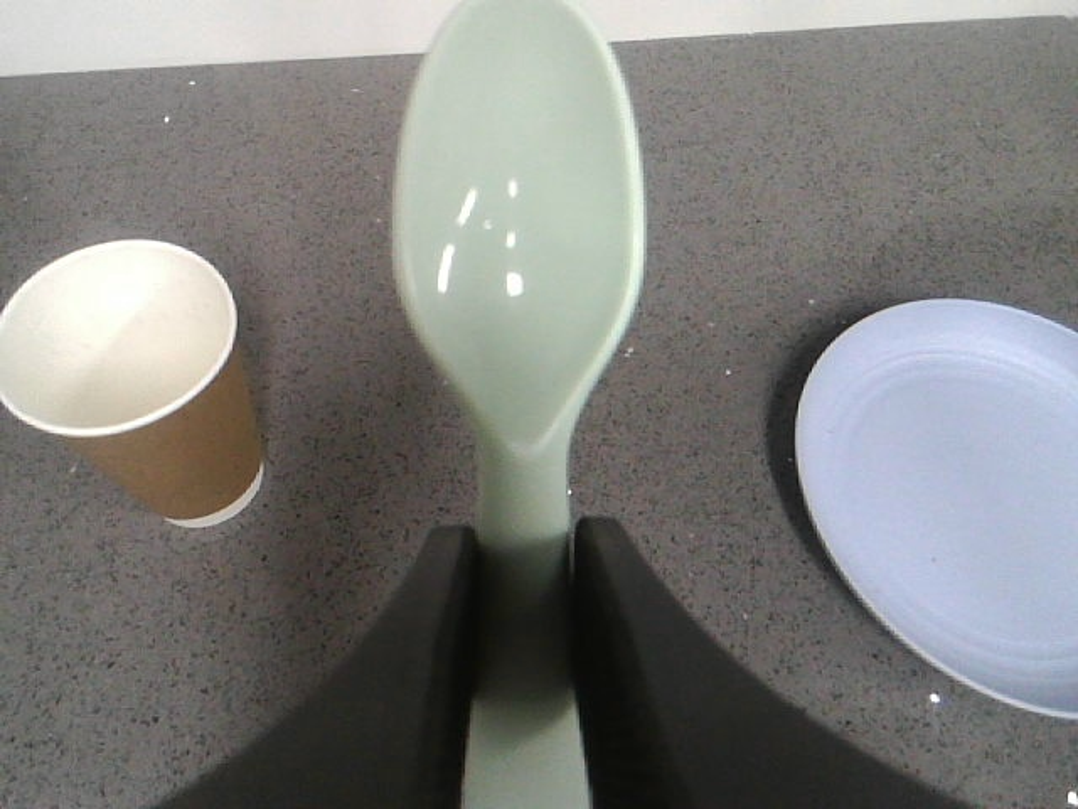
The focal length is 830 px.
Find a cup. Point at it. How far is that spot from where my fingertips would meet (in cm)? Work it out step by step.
Where the fingertips would meet: at (522, 579), depth ≈ 12.0 cm
Cup: at (122, 366), depth ≈ 37.7 cm
Forward = object depth − fingertip depth = 37.7 − 12.0 = 25.7 cm
Right of the fingertips ≈ -18.0 cm
Down from the fingertips ≈ -3.3 cm
Straight-line distance = √(forward² + right² + down²) = √(25.7² + (-18.0)² + (-3.3)²) = 31.5 cm
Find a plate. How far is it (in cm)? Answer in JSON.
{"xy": [937, 412], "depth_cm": 45.7}
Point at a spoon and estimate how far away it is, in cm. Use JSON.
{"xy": [517, 194], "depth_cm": 11.5}
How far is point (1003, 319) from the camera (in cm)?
47.1
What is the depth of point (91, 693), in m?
0.37
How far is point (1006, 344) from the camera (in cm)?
47.1
